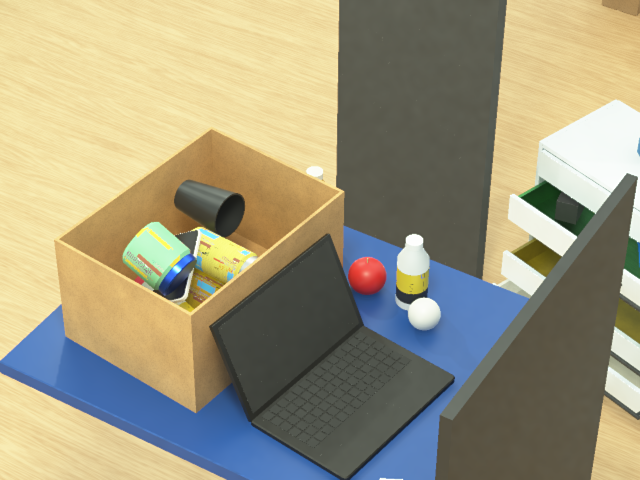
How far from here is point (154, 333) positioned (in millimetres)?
2876

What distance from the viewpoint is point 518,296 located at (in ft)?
10.335

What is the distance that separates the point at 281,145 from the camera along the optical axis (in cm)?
484.5

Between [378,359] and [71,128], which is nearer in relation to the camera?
[378,359]

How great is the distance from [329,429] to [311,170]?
51.3 centimetres

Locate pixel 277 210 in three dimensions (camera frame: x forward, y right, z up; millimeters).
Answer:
(3160, -76, 53)

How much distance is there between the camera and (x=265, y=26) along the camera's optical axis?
5.294 metres

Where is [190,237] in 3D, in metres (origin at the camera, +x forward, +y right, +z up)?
(2.999, -0.220, 0.004)

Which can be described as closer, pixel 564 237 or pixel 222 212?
pixel 222 212

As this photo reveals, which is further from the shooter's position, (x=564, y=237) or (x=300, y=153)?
(x=300, y=153)

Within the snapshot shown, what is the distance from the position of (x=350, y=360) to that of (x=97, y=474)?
3.650ft

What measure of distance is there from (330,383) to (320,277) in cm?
18.1

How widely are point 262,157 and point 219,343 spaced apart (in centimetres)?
41.7

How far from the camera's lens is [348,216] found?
4.462m

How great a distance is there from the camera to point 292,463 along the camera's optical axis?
2.840 meters

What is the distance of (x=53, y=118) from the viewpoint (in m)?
4.933

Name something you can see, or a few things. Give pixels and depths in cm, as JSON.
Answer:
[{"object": "laptop", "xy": [321, 366], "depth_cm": 299.2}, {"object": "ball", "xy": [424, 314], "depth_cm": 304.3}]

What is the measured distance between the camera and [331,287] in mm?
3012
